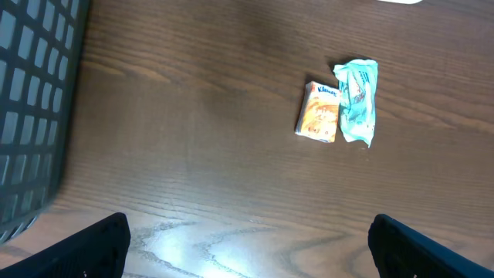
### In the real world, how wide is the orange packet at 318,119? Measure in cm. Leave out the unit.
4.9

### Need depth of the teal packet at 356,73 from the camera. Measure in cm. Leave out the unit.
33.8

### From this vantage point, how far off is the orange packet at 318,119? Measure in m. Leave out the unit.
0.333

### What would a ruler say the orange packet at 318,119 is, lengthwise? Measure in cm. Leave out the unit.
7.3

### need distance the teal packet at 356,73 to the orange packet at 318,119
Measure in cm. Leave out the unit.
8.2

